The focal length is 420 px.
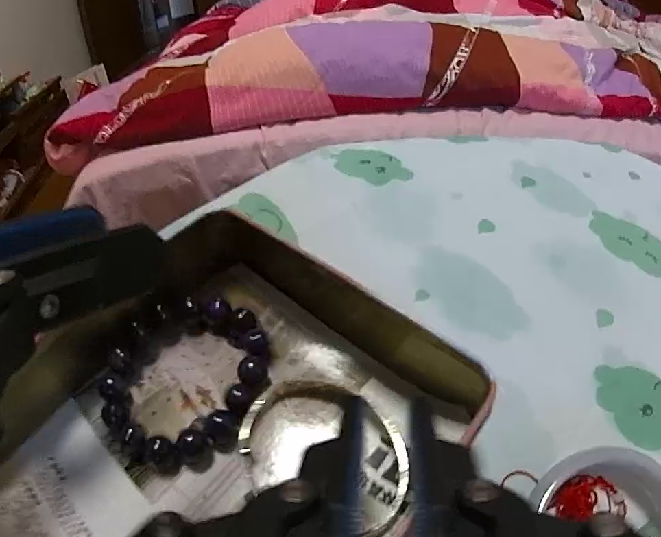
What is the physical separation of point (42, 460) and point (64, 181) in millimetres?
1923

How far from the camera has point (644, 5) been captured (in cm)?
127.4

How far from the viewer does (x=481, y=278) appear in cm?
21.7

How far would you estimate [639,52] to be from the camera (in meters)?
0.794

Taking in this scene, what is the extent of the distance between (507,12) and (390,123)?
1.754 feet

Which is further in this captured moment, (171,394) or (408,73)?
(408,73)

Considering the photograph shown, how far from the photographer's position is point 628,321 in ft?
0.607

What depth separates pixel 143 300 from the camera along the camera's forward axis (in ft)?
0.603

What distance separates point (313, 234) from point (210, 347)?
0.302 feet

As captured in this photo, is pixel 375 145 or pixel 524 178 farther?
pixel 375 145

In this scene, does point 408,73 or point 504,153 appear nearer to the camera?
point 504,153

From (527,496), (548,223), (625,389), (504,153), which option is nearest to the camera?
(527,496)

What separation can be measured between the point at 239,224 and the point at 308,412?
0.091m

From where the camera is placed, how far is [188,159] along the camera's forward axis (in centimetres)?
66.7

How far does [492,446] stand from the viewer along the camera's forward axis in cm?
15.3

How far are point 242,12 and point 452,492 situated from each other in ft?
4.866

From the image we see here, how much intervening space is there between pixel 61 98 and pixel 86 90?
2.087 ft

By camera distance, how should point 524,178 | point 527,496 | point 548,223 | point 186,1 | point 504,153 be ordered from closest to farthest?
1. point 527,496
2. point 548,223
3. point 524,178
4. point 504,153
5. point 186,1

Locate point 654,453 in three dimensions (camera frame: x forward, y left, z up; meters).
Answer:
(0.134, -0.145, -0.082)

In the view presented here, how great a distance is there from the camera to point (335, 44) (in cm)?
67.2

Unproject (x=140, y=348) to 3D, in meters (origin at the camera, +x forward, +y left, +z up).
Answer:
(0.186, 0.093, -0.036)

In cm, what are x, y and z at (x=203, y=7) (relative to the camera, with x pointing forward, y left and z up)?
(256.5, 97.8, 192.0)

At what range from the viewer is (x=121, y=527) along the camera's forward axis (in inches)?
5.09
